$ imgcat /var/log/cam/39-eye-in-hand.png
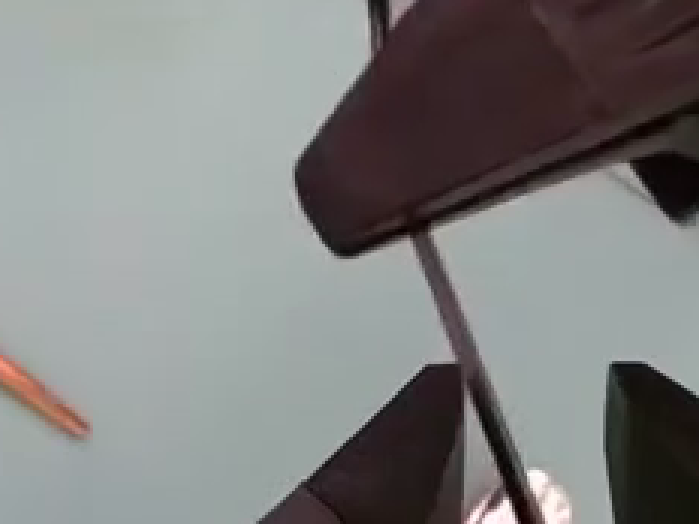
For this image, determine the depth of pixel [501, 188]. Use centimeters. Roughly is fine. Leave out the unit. 12
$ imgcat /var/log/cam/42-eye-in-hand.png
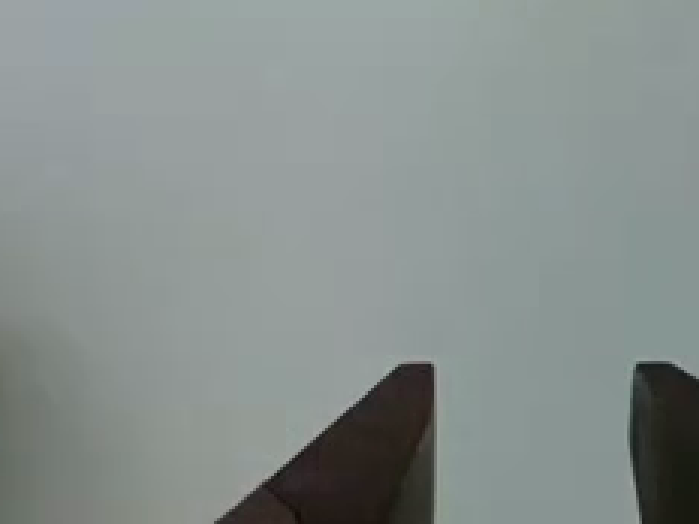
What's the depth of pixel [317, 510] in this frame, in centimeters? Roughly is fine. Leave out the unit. 7
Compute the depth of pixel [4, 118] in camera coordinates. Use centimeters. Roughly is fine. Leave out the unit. 28
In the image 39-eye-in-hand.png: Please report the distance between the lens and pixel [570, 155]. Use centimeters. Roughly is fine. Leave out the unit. 12
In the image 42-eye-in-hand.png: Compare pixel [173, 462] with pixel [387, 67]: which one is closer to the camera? pixel [173, 462]
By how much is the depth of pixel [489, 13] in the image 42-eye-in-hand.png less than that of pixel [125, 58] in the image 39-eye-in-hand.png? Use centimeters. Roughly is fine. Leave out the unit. 7
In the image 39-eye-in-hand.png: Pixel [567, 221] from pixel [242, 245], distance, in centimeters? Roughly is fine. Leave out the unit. 18
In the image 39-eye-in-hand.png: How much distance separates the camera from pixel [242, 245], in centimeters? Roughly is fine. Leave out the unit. 34
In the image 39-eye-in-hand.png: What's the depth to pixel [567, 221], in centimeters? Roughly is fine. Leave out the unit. 45
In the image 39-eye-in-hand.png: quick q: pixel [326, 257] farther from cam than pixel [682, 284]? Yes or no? no
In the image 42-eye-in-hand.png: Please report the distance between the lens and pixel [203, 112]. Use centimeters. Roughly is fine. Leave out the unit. 28
